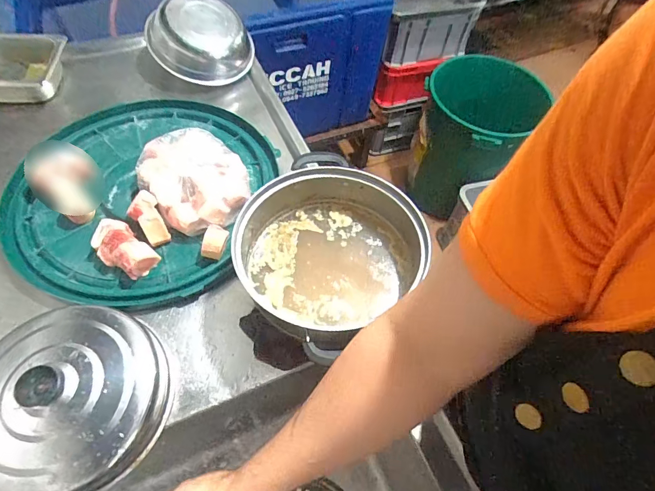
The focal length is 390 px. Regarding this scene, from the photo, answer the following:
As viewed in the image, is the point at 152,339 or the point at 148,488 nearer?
the point at 152,339

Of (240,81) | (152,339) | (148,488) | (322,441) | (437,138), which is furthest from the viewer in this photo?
(437,138)

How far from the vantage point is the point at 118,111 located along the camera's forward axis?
31.06 inches

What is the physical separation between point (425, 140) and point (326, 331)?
116.5 cm

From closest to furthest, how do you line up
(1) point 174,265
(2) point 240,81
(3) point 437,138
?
(1) point 174,265 → (2) point 240,81 → (3) point 437,138

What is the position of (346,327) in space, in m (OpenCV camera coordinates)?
(0.021, 0.090, 0.425)

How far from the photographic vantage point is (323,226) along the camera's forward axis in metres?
0.598

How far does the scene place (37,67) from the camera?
0.872 meters

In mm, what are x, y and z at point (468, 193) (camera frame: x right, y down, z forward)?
(534, -196, 1463)

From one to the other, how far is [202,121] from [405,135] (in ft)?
4.538

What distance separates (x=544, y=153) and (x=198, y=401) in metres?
0.486

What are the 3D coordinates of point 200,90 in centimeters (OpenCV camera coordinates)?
(-29.1, -35.6, 88.7)

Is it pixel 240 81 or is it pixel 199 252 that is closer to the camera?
pixel 199 252

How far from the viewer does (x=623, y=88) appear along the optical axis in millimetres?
172

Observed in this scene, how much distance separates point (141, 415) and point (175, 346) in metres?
0.101

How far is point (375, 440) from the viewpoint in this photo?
13.51 inches

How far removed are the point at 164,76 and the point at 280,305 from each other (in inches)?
26.08

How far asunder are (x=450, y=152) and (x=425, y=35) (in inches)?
16.05

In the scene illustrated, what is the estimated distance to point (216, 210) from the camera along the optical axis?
2.042ft

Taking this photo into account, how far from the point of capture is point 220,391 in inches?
20.26

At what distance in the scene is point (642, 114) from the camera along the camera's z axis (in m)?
0.167

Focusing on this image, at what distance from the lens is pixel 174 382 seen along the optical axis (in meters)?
0.515

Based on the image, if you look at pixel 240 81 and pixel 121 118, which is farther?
pixel 240 81
